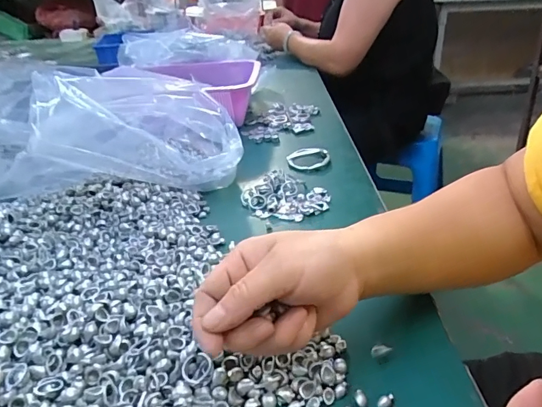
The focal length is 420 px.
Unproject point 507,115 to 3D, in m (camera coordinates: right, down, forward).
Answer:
(1.229, -0.460, 2.121)

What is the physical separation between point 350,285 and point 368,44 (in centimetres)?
87.7

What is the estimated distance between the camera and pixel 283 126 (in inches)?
27.89

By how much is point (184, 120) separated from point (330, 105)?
0.964ft

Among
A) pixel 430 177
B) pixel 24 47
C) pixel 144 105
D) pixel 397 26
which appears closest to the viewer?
pixel 144 105

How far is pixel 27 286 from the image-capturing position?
362 millimetres

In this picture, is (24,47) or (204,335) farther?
(24,47)

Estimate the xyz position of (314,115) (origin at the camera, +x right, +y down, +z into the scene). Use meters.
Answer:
(0.077, -0.155, 0.748)

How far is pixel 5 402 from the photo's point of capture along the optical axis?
273 millimetres

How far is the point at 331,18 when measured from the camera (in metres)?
1.087

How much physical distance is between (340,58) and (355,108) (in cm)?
13.7

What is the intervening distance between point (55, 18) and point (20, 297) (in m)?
2.475

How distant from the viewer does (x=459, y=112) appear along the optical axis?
7.494ft

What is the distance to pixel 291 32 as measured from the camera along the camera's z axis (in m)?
1.082

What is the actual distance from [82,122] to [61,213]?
11.5 cm

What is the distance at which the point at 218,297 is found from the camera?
0.265 meters

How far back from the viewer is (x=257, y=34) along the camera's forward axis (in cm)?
130.4

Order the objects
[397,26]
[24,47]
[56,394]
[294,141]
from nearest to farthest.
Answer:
[56,394]
[294,141]
[397,26]
[24,47]

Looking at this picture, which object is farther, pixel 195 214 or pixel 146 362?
pixel 195 214

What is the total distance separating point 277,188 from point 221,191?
7.5 centimetres

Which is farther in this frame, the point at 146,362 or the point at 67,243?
the point at 67,243

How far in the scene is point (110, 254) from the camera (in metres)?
0.436

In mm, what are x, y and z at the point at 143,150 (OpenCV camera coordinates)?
(-163, -68, 561)
